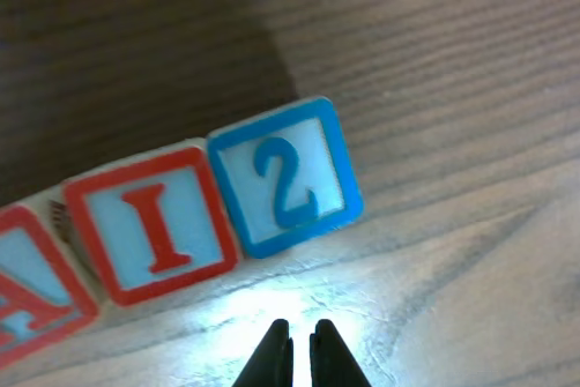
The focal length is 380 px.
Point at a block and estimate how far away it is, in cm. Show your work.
Pixel: (279, 157)
Endpoints: (264, 113), (309, 238)
Apparent size = sqrt((309 - 264)^2 + (238 - 113)^2) = 133 px
Real size ≈ 3.0 cm
Depth = focal length * real size / apparent size = 380 * 3.0 / 133 = 8.6 cm
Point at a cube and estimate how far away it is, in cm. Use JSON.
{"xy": [9, 299], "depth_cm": 7.8}
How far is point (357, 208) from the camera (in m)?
0.09
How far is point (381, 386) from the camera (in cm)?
14.1
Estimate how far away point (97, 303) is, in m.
0.08
